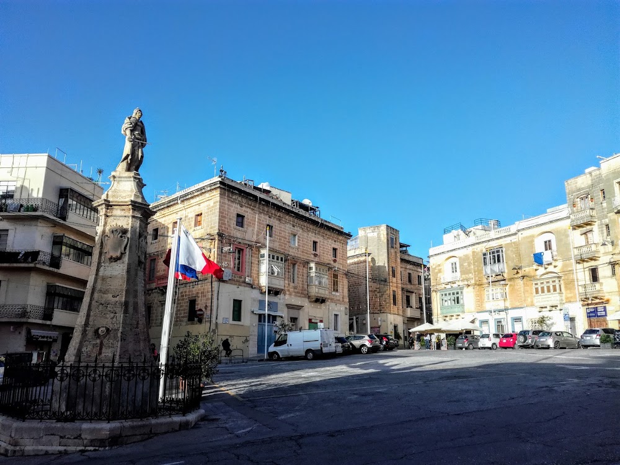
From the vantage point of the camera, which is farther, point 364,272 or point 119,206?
point 364,272

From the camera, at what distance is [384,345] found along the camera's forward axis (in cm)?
3778

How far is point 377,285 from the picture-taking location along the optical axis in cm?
5472

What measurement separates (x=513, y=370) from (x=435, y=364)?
429cm

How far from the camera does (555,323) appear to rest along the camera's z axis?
4350 cm

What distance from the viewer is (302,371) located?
20156mm

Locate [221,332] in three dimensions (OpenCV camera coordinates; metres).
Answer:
(-6.12, 6.84, 33.09)

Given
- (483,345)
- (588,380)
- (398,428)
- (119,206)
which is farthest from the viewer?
(483,345)

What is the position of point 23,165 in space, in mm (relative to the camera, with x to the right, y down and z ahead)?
(-19526, -4591, 32844)

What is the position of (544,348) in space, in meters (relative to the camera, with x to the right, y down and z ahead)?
(16.55, 8.15, 33.94)

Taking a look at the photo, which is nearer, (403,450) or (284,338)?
(403,450)

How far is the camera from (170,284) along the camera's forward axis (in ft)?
39.6

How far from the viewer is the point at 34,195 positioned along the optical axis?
106ft

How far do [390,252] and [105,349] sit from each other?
48722mm

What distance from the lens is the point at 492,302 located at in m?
49.6

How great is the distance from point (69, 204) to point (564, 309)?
41.6 metres

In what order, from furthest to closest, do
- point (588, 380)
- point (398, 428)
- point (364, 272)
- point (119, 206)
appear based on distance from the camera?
point (364, 272) > point (588, 380) > point (119, 206) > point (398, 428)

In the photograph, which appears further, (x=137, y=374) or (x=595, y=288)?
(x=595, y=288)

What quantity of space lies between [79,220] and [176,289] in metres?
8.76

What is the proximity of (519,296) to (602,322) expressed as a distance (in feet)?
26.5

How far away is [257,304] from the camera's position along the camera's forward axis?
36406 millimetres

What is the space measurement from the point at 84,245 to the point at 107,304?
28840mm

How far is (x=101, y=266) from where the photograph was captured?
977 cm
